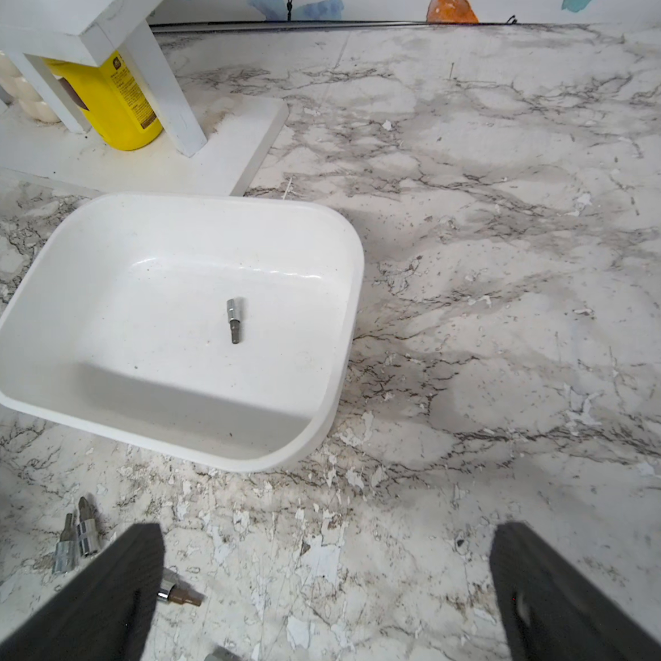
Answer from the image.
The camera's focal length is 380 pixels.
Q: In the camera view, which horizontal direction from the glossy white storage box at <112, 356> is the gripper in?
A: Right
Q: which way should the gripper go, right or left, to line up with the yellow bottle at <104, 88>?
A: Left
Q: Looking at this image, if the gripper moves 310 millimeters forward, will the fingertips travel beyond the glossy white storage box at <112, 356>? (yes/no)
A: Yes
Q: Compared to the yellow bottle at <104, 88>, which way vertically is the glossy white storage box at <112, 356> in the image, down or up?
A: Down
